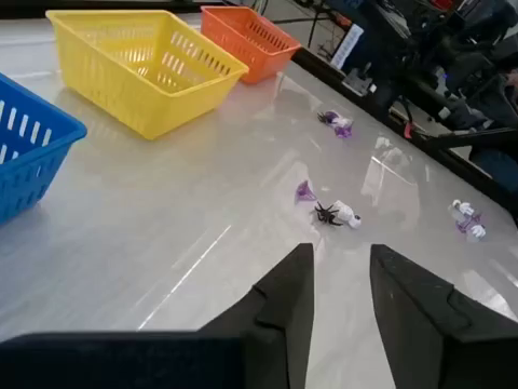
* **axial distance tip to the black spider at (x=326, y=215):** 24 cm.
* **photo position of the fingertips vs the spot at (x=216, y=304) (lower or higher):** Higher.
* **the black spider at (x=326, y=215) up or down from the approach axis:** Down.
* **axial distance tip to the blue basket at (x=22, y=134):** 10 cm.
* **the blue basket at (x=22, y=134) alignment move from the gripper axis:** Left 18 cm, up 2 cm.
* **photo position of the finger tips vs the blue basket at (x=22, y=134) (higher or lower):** Lower.
